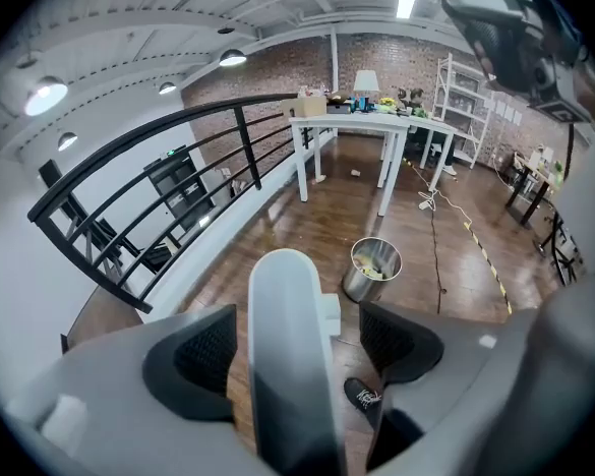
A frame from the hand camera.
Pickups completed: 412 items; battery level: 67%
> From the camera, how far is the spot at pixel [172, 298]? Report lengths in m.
about 0.85m
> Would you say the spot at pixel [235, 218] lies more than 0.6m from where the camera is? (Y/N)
Y
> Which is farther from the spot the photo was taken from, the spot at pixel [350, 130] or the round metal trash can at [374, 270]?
the spot at pixel [350, 130]
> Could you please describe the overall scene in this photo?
This is a wide fisheye view of an indoor space with a brick wall, a dark wooden floor and a white ceiling with hanging lamps. White tables holding a lamp and assorted items stand near the back, and a black metal railing curves along the left. Parts of a grey and black gripper fill the foreground.
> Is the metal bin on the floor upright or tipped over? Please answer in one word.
Upright
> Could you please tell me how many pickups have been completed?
412 items
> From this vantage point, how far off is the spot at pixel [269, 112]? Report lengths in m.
about 3.42m
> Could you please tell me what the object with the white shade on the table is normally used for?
It is a lamp, normally used to light up a space.
